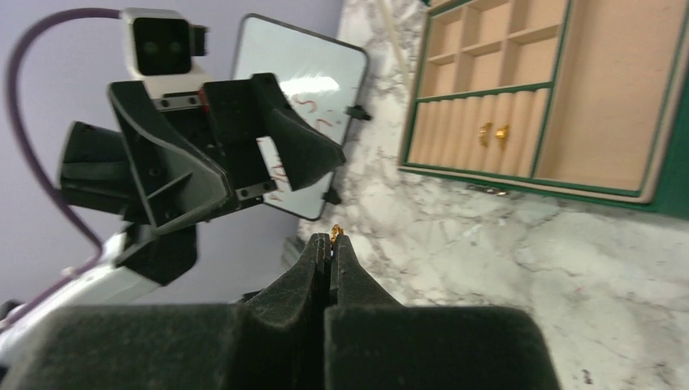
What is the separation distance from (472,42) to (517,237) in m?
0.18

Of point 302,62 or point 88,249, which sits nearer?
point 302,62

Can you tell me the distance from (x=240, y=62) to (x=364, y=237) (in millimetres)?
342

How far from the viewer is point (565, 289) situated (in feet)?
0.88

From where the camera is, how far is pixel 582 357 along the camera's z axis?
251 millimetres

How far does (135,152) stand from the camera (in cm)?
22.2

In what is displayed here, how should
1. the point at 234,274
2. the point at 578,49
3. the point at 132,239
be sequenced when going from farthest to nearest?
the point at 234,274, the point at 132,239, the point at 578,49

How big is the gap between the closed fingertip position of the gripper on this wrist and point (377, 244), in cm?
35.5

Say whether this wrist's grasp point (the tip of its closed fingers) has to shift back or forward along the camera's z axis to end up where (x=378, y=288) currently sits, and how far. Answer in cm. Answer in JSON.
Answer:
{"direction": "back", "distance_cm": 6.2}

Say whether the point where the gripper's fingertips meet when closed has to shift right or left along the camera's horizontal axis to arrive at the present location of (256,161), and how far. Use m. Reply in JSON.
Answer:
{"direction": "left", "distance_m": 0.070}

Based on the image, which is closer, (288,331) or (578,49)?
(288,331)

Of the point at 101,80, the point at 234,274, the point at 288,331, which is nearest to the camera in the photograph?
the point at 288,331

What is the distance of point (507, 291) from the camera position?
0.31 m

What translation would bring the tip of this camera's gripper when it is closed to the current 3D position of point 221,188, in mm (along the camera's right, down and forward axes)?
(-64, -23, 46)

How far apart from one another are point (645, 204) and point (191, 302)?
79.3 centimetres

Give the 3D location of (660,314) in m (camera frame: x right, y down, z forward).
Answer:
(0.195, 0.073, 0.216)

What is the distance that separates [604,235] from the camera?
24.8 centimetres

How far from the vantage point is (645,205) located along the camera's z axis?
0.18 meters

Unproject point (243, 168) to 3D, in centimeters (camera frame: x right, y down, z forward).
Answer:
(-8.4, -2.3, 28.6)

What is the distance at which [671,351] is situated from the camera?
21.0 centimetres

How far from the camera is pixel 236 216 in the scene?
0.76m

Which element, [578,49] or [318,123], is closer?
[578,49]

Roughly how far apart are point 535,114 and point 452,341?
256 millimetres

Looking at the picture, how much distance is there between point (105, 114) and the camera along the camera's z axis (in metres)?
0.62

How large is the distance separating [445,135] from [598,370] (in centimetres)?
21.3

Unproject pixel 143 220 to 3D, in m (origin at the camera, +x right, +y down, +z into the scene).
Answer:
(-0.189, 0.022, 0.326)

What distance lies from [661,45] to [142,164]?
31.7 centimetres
